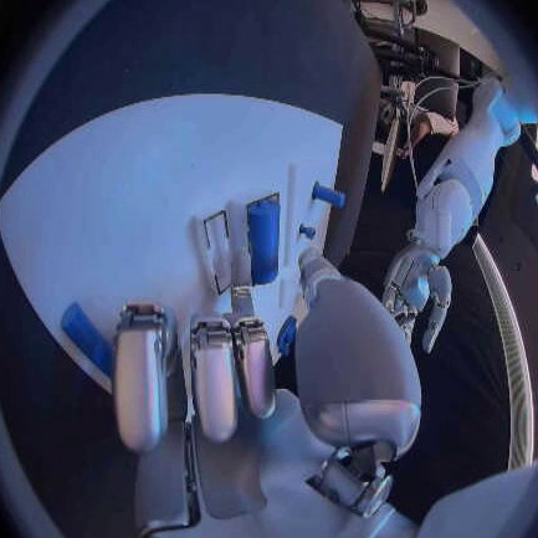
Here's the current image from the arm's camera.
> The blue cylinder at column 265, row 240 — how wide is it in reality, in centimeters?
2.7
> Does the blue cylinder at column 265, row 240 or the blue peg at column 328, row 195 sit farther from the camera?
blue peg
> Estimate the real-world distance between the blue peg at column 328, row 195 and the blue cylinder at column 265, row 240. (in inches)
4.8
